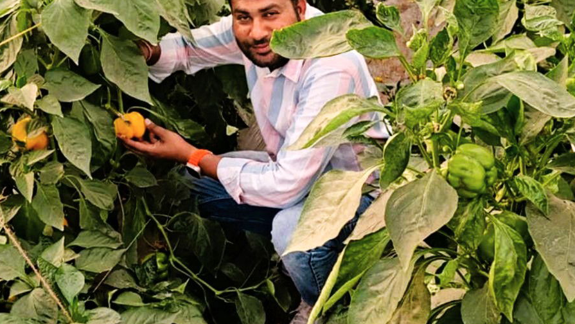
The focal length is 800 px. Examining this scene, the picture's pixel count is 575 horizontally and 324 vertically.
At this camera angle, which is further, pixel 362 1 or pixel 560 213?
pixel 362 1

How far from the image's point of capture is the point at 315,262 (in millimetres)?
1998

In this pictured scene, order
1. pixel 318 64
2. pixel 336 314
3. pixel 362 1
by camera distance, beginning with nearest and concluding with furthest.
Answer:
pixel 336 314 → pixel 318 64 → pixel 362 1

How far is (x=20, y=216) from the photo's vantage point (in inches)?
67.4

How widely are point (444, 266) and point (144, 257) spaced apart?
3.26 feet

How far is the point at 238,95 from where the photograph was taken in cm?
227

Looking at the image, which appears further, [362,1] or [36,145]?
[362,1]

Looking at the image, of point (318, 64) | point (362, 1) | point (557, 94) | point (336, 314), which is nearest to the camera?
point (557, 94)

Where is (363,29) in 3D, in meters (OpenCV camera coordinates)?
(0.10, -0.17, 1.06)

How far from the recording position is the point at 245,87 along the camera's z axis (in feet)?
7.46

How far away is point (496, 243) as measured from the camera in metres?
1.06

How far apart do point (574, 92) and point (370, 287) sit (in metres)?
0.38

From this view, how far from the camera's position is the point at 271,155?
2.21 meters

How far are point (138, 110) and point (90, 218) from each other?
1.11 feet

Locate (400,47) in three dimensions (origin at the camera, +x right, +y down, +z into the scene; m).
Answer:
(0.52, -0.52, 3.69)

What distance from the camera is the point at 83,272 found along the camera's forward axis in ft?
5.58

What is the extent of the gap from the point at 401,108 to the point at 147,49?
1011 mm

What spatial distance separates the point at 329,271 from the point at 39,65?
857 mm

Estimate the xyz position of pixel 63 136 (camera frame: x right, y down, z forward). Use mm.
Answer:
(-451, -51, 1627)

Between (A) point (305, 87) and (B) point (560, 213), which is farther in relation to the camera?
(A) point (305, 87)

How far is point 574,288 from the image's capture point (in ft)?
3.28

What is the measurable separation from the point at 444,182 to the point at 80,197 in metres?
0.94

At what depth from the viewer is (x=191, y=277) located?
6.79ft
